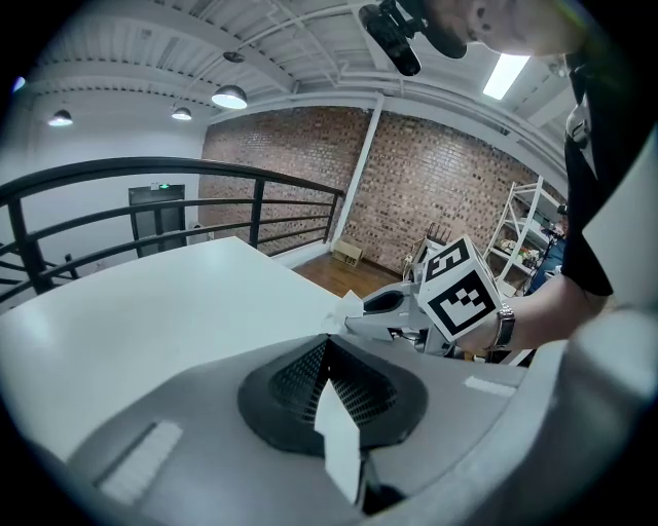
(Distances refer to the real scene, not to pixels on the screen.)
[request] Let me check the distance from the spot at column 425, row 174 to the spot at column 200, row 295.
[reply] approx 2.57 m
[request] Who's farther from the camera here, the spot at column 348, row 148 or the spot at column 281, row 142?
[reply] The spot at column 281, row 142, I'd say.
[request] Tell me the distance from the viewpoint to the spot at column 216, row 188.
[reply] It's about 4.04 m away.
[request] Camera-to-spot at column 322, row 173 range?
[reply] Looks like 2.48 m.
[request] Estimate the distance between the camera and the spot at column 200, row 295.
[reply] Looks like 0.21 m.
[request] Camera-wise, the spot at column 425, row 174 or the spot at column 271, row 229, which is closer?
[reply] The spot at column 425, row 174, it seems.
